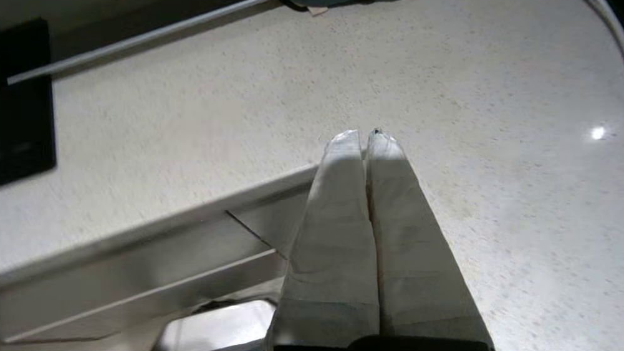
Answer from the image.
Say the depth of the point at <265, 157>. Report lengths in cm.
The depth is 43.9 cm.
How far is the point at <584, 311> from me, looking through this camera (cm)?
Approximately 36.2 cm.
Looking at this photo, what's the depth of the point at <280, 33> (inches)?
That's 19.7 in.
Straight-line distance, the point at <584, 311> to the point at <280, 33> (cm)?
I'd say 44.5 cm.
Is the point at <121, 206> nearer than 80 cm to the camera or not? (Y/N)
Y
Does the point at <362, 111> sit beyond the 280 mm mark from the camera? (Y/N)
Y
